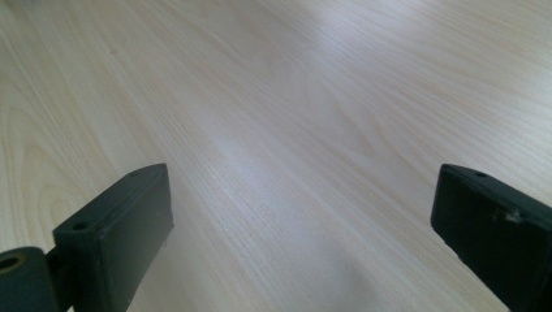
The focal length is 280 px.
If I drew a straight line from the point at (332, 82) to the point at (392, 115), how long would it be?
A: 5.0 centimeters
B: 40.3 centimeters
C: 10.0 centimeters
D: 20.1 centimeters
A
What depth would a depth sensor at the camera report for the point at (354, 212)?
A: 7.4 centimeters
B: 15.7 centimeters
B
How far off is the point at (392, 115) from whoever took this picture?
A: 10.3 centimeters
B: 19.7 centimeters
B
